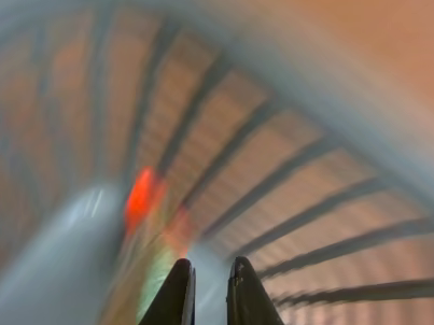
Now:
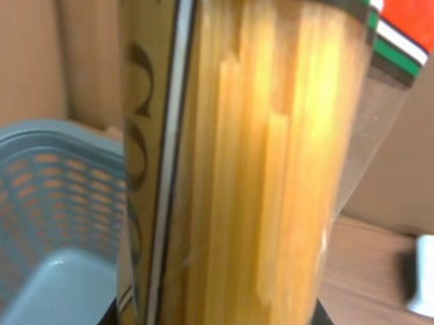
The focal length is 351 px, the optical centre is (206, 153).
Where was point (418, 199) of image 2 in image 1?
out of view
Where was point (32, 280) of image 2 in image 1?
[43, 221]
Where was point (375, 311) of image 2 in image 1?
out of view
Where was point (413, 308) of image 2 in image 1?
out of view
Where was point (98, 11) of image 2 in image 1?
out of view
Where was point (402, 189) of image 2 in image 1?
out of view
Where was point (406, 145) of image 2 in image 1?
out of view
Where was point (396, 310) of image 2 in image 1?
out of view
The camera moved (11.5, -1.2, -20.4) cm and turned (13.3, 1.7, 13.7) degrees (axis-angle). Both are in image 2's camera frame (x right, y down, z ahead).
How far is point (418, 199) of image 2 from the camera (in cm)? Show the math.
Same point in image 1: out of view, so can't triangulate
Depth by eye ≈ 65.8 cm
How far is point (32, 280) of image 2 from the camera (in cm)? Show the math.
Same point in image 1: (43, 221)
Lens distortion: small
Corrected for the turn = (43, 221) rotated by (-13.3, -1.7, -13.7) degrees = (48, 356)
Shift in y = 356 - 280 = 76 px
Pixels from centre = 356 - 153 = 203 px
Depth = (focal length × move down - pixels from centre × move ahead) / shift = (351 × (-1.2) - 203 × (-20.4)) / 76 = (-421.2 - (-4141.2)) / 76 = 3720 / 76 = 48.9 cm
